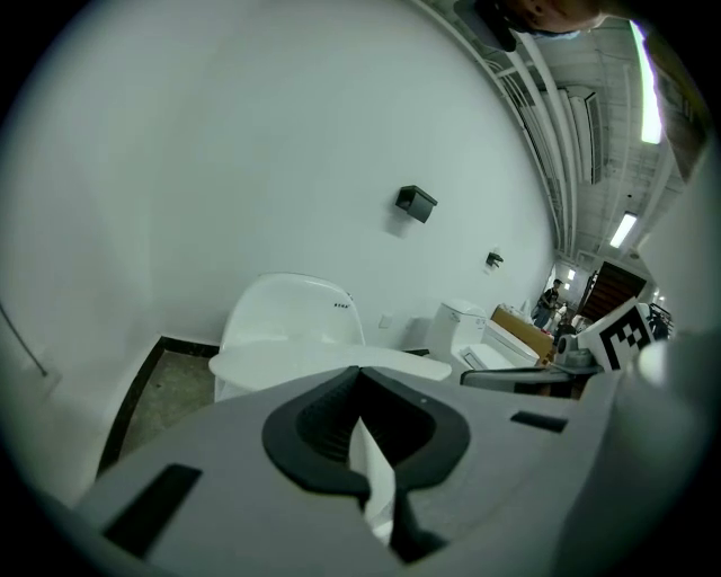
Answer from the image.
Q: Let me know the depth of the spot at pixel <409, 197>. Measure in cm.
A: about 78.9 cm
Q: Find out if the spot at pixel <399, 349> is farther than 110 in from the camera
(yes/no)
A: no
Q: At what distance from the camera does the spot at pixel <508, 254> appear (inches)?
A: about 62.7 in
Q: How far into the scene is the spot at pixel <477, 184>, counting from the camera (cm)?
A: about 103.7 cm
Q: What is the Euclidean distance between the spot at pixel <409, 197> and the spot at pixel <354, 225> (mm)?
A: about 319 mm
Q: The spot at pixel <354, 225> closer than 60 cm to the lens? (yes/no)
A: no
